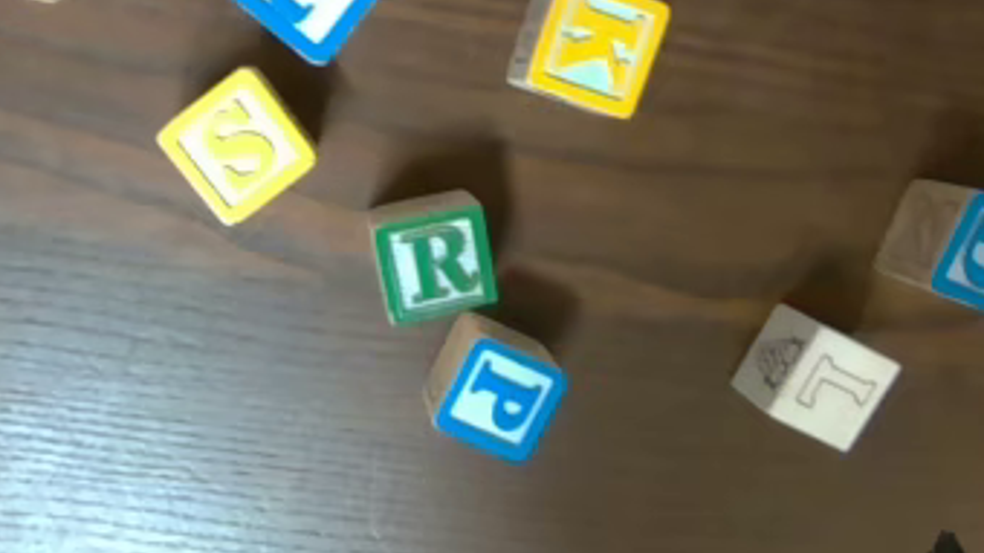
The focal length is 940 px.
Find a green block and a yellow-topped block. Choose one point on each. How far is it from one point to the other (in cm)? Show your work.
Green block: at (432, 250), depth: about 25.0 cm
Yellow-topped block: at (238, 149), depth: about 23.7 cm
Gap in the image plane: about 5.5 cm
Depth gap = 25.0 - 23.7 = 1.3 cm
Total distance = sqrt(gap in the image plane^2 + depth gap^2) = sqrt(5.5^2 + 1.3^2) = 5.7 cm
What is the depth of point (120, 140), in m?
0.263
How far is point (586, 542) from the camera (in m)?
0.316
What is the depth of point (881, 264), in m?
0.293
